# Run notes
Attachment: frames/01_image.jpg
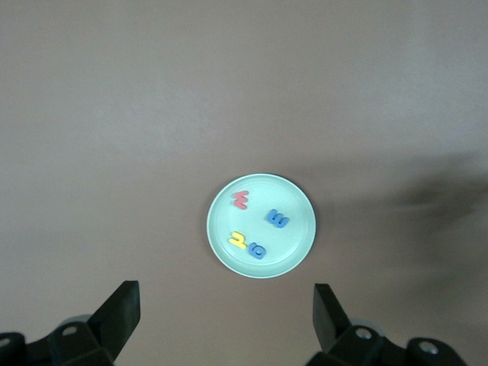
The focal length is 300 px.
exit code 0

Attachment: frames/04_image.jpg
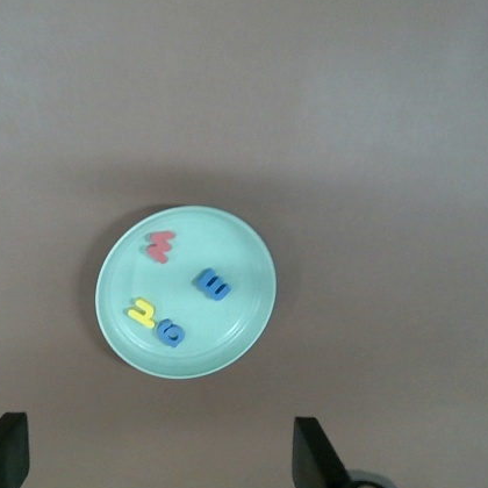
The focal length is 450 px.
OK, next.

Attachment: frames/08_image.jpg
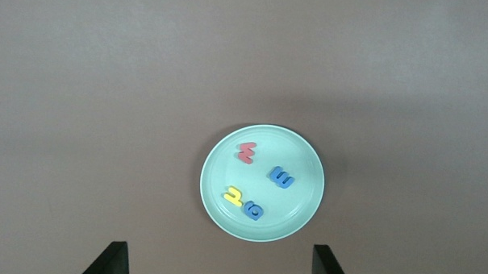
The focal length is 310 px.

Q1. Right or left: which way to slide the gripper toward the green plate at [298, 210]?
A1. right

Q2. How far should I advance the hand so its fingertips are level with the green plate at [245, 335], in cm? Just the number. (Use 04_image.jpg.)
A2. 35.9

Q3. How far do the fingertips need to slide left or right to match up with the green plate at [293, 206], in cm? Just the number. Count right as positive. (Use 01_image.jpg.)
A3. 9.9

